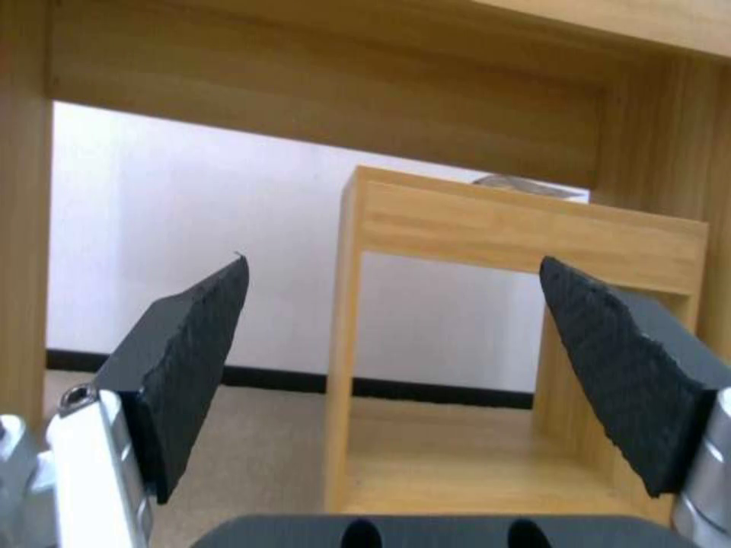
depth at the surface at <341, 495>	55.6 centimeters
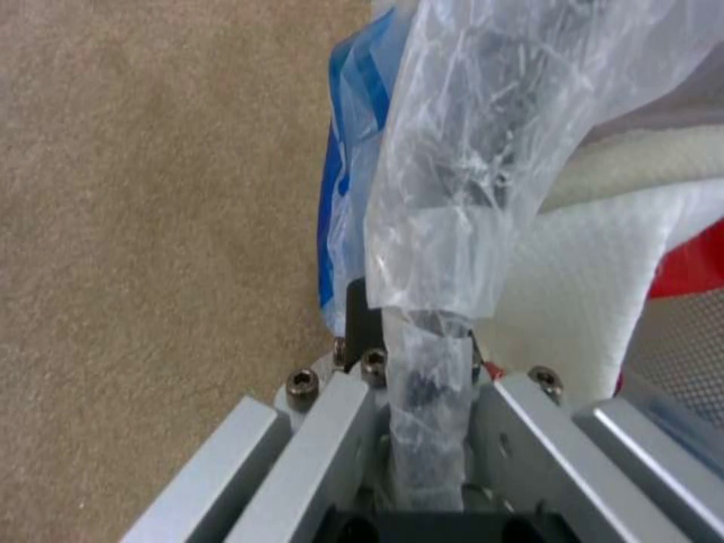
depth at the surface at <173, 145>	37.9 centimeters
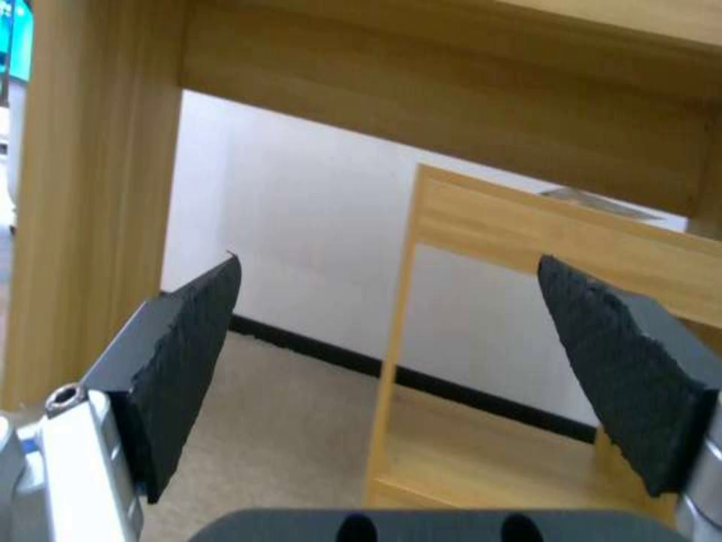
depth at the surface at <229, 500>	62.3 centimeters
